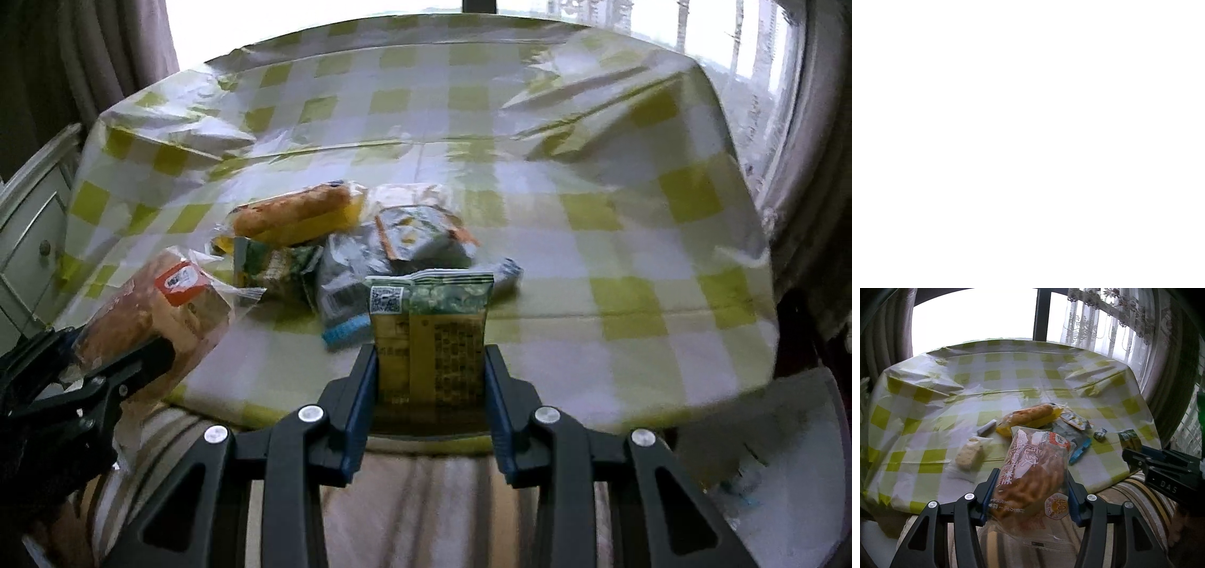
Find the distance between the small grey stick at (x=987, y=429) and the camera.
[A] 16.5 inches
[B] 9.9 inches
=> [B] 9.9 inches
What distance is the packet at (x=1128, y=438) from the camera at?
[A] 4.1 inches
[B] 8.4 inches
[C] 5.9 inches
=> [C] 5.9 inches
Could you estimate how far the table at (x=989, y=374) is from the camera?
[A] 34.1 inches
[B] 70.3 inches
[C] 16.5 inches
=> [C] 16.5 inches
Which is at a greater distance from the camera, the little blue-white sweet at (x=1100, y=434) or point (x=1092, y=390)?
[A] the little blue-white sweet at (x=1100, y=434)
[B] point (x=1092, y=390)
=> [B] point (x=1092, y=390)
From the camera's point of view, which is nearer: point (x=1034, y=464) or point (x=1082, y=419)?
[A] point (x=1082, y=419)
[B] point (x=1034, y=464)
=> [B] point (x=1034, y=464)
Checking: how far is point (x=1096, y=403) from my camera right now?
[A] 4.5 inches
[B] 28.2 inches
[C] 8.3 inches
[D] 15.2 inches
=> [D] 15.2 inches
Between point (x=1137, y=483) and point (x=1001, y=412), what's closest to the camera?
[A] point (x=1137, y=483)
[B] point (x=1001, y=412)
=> [A] point (x=1137, y=483)
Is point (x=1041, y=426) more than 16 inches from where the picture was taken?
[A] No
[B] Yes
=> [A] No
